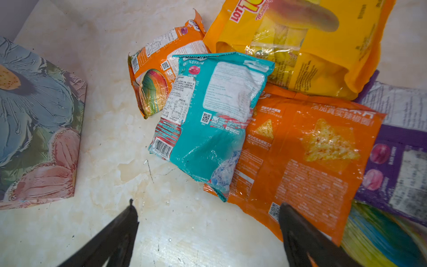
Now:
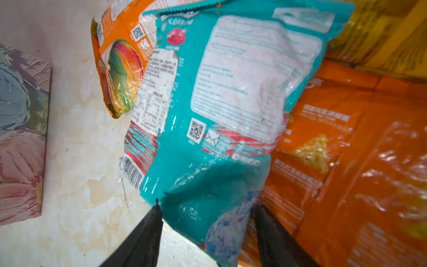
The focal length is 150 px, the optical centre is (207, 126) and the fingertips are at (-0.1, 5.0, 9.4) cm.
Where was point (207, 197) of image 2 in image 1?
[212, 153]
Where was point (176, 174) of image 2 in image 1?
[193, 142]
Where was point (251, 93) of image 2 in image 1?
[234, 97]
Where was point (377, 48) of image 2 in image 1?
[289, 79]
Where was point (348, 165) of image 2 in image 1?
[282, 133]
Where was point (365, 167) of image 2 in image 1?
[289, 133]
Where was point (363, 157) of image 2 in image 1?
[287, 128]
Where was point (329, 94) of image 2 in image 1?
[273, 100]
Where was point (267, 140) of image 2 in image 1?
[242, 120]
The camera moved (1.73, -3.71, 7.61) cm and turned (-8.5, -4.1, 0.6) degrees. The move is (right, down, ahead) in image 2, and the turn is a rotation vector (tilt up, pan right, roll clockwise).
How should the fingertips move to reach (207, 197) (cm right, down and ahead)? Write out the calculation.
Same point in image 1: (212, 153)
Lens distortion: small
Without the rotation = (212, 153) rotated by (8.5, 4.1, -0.6) degrees = (223, 130)
Parallax in y = 130 - 197 = -67 px
Pixels from centre = 130 - 126 = 4 px
Depth = (focal length * move down - pixels from centre * move ahead) / parallax = (150 * (-3.71) - 4 * 7.61) / (-67) = (-556.5 - 30.44) / (-67) = -586.94 / (-67) = 8.8 cm
Right of the camera: about 0.0 cm
Down from the camera: about 3.9 cm
From the fingertips = (right, down, depth) - fingertips = (0.0, 3.9, 8.8) - (-0.1, 5.0, 9.4) = (0.1, -1.1, -0.6) cm
Would closing now pinch that exact spot? maybe
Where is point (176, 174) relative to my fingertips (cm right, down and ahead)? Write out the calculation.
Same point in image 1: (193, 142)
Lens distortion: small
Without the rotation = (193, 142) rotated by (8.5, 4.1, -0.6) degrees = (204, 120)
Parallax in y = 120 - 174 = -54 px
Pixels from centre = 120 - 126 = -6 px
Depth = (focal length * move down - pixels from centre * move ahead) / parallax = (150 * (-3.71) - (-6) * 7.61) / (-54) = (-556.5 - (-45.66)) / (-54) = -510.84 / (-54) = 9.5 cm
Right of the camera: about -2.0 cm
Down from the camera: about 2.8 cm
From the fingertips = (right, down, depth) - fingertips = (-2.0, 2.8, 9.5) - (-0.1, 5.0, 9.4) = (-1.9, -2.2, 0.1) cm
Would closing now pinch that exact spot? no
